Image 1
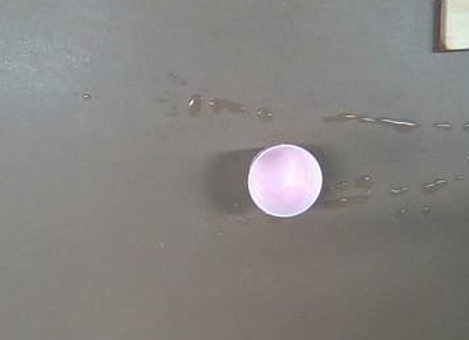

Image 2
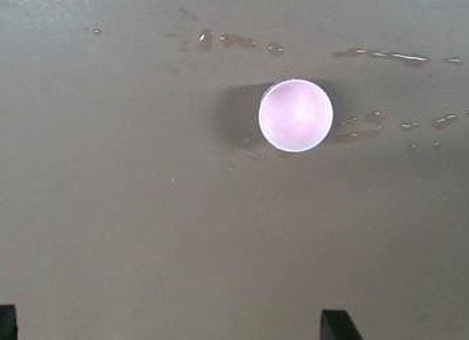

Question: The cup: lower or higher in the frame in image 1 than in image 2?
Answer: lower

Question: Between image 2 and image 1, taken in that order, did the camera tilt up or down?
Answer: up

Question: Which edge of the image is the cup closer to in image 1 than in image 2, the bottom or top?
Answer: bottom

